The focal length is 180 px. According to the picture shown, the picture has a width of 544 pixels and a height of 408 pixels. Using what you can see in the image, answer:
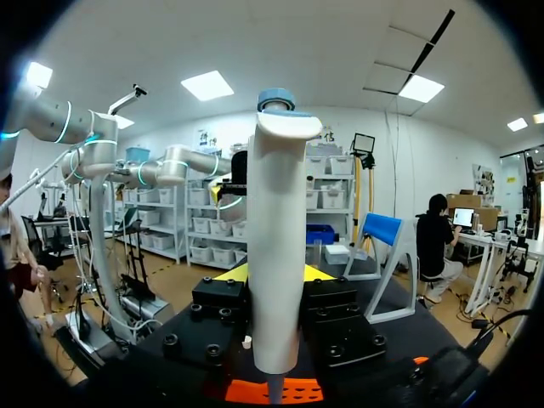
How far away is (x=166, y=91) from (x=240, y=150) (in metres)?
1.572

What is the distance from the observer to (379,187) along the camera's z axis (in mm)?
2474

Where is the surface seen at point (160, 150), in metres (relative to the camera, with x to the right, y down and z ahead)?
(-2.494, -1.032, 3.207)

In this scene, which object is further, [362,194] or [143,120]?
[143,120]

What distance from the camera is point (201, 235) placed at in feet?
7.894

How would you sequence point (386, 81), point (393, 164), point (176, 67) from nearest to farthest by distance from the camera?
point (176, 67) → point (386, 81) → point (393, 164)

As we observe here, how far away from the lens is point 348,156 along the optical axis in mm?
2050

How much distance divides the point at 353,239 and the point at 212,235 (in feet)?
6.075

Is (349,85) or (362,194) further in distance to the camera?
(362,194)

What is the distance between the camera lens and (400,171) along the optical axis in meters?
2.416

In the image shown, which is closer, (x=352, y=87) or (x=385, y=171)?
(x=352, y=87)

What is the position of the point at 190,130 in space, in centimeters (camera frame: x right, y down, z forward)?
(-166.6, -134.0, 307.2)

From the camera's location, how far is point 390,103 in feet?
7.124

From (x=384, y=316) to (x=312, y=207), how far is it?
179.6cm

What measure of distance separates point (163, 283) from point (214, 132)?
2598 mm

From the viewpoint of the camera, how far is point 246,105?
273.2cm

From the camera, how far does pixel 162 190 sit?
2505 mm

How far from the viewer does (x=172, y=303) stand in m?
1.374

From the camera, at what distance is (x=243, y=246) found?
262.8cm

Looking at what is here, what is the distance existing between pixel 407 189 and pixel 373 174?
70.3cm

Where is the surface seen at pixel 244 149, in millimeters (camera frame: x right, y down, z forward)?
(-414, -657, 2301)

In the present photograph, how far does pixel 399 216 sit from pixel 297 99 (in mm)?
2494

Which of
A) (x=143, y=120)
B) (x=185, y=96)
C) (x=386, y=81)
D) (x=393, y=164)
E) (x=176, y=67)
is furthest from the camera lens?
(x=143, y=120)
